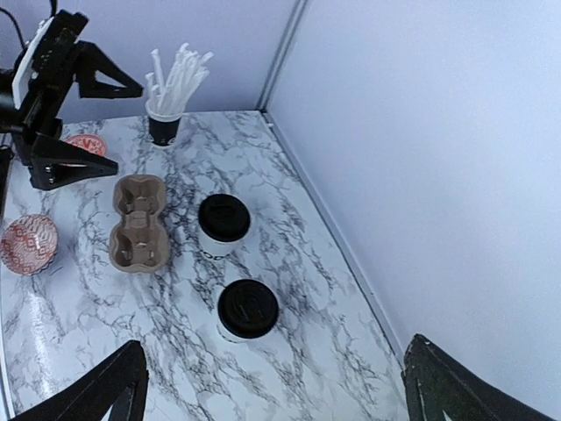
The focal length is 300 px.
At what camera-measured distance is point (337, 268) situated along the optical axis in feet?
2.103

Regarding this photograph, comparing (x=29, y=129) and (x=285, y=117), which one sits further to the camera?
(x=285, y=117)

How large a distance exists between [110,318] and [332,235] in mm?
503

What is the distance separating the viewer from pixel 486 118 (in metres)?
0.375

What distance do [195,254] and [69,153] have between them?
0.377 metres

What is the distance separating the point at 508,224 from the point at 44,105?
596 millimetres

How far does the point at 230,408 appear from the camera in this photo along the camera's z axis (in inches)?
16.00

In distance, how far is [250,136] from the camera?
816mm

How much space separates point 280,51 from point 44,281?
0.820m

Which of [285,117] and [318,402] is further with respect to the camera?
[285,117]

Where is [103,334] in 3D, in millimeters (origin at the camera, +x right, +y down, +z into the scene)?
(-275, 205, 409)

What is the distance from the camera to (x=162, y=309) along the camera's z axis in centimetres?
47.2

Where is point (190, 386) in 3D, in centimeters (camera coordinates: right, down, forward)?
(-13.1, 28.1, 40.9)

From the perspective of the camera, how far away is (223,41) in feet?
2.356

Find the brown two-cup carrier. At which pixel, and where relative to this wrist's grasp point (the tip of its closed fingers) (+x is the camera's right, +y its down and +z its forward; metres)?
[140, 224], offset (-0.239, -0.024, 0.413)

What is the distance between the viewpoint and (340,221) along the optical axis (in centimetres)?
71.1

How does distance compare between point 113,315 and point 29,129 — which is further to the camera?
point 113,315

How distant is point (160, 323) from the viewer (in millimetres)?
456
